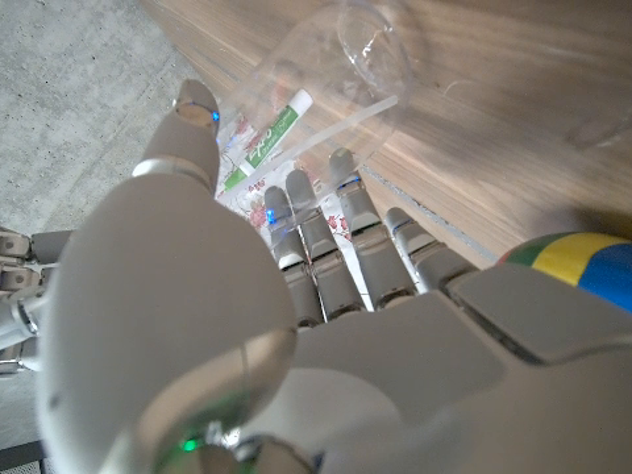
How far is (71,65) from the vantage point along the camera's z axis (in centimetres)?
58.7

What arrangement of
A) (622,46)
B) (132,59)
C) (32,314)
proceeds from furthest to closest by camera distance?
(132,59)
(32,314)
(622,46)

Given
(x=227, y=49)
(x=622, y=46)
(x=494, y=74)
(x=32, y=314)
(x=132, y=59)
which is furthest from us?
(x=132, y=59)

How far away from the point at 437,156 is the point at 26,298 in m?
0.27

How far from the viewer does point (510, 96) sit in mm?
124

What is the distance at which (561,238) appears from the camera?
5.50 inches

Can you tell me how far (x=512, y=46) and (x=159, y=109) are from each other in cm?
85.3

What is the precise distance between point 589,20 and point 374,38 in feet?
0.23

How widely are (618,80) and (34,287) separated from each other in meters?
0.29

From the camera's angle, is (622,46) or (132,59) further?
(132,59)

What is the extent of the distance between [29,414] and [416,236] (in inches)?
63.23

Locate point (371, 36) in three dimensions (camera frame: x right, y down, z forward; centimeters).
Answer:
(2.3, -7.9, 13.1)

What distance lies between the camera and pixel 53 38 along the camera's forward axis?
547 millimetres

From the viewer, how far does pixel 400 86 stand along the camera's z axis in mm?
145

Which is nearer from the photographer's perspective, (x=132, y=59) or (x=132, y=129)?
(x=132, y=59)

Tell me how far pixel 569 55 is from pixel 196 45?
1.810ft

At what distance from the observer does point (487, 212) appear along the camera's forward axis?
0.689 feet

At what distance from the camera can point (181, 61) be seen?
730mm

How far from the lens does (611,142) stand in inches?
4.32

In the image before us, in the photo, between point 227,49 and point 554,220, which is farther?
point 227,49

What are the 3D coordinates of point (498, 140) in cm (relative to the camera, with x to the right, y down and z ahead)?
(8.4, -4.1, 14.8)

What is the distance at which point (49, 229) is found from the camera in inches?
28.75

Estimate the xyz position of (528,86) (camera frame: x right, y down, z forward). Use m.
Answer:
(0.075, -0.049, 0.115)
